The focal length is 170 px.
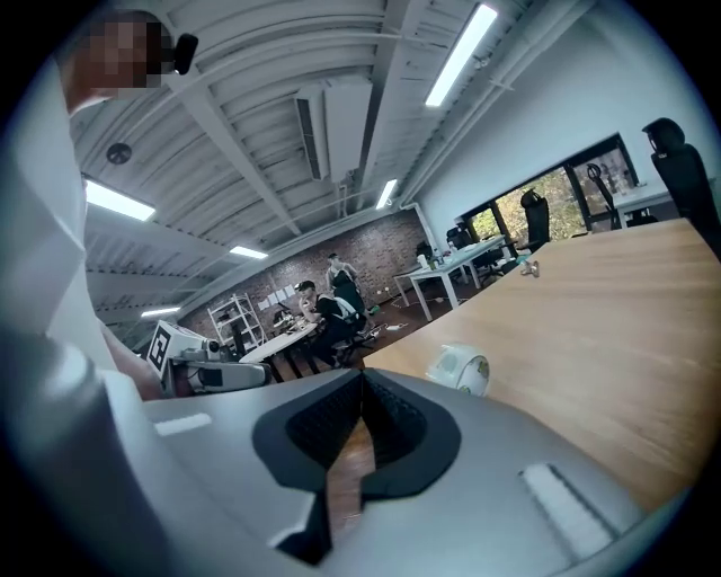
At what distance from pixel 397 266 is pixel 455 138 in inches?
122.93

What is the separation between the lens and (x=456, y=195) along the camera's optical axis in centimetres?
306.7

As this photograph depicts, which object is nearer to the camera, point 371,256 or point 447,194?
point 447,194

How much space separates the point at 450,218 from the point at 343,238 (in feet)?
8.872

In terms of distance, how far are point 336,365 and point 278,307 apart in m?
2.846

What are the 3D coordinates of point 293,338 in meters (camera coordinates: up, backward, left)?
(-0.507, -1.540, 0.662)

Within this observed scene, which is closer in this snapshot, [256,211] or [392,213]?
[256,211]

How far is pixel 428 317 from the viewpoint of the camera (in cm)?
218.3

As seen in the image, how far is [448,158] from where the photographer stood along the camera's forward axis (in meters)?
2.677

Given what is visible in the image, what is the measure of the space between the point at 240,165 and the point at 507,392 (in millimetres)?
2327

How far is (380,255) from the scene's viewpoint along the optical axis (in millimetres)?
4435

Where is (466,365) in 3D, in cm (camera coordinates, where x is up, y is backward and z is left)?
(-10.8, -19.7, -14.2)

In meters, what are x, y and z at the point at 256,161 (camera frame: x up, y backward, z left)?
(1.556, -1.642, 1.320)

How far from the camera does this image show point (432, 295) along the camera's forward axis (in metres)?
3.291

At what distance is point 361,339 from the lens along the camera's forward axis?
237.8 centimetres

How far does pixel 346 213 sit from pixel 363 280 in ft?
5.772

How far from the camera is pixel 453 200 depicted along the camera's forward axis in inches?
126.30

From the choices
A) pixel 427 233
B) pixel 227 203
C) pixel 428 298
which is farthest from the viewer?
pixel 427 233

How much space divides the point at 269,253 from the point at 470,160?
4527 millimetres

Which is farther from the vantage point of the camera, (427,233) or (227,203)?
(427,233)

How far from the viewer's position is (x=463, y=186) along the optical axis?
9.160ft

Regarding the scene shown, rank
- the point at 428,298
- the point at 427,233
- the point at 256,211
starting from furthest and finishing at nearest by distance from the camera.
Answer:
the point at 427,233, the point at 428,298, the point at 256,211

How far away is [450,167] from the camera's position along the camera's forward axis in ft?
9.173
